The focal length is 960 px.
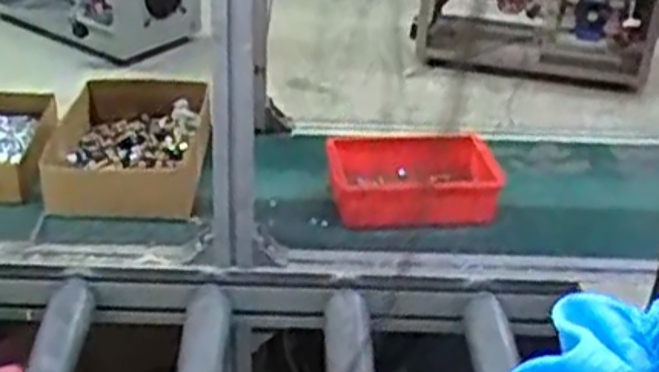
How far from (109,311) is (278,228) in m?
0.219

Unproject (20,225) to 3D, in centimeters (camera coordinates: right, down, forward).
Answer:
(-34.5, 4.4, 105.9)

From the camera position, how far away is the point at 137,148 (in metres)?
1.194

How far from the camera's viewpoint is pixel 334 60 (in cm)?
179.6

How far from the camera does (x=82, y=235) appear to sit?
3.430 ft

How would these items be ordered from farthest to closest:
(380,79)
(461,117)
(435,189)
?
(380,79) → (461,117) → (435,189)

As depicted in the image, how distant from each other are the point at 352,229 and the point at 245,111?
0.654ft

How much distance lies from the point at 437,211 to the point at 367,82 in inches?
18.29

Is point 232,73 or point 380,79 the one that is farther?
point 380,79

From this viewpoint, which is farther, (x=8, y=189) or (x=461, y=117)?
(x=461, y=117)

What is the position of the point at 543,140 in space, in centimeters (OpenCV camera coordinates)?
(30.0, -6.4, 136.3)

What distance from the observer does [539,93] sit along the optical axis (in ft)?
4.874

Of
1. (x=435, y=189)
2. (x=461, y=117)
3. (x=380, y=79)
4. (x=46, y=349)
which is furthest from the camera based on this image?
(x=380, y=79)

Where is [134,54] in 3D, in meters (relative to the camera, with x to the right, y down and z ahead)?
(-0.294, -0.198, 1.433)

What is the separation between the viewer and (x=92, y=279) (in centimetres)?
101.0

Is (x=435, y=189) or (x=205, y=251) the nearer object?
(x=205, y=251)

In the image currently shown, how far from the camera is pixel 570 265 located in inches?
43.64

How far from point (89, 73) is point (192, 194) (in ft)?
0.942

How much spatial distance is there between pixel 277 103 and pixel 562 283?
1.581 ft

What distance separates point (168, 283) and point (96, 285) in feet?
0.249

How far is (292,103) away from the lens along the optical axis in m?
1.385

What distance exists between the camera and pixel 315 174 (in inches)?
46.49

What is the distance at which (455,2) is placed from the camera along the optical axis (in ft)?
5.240
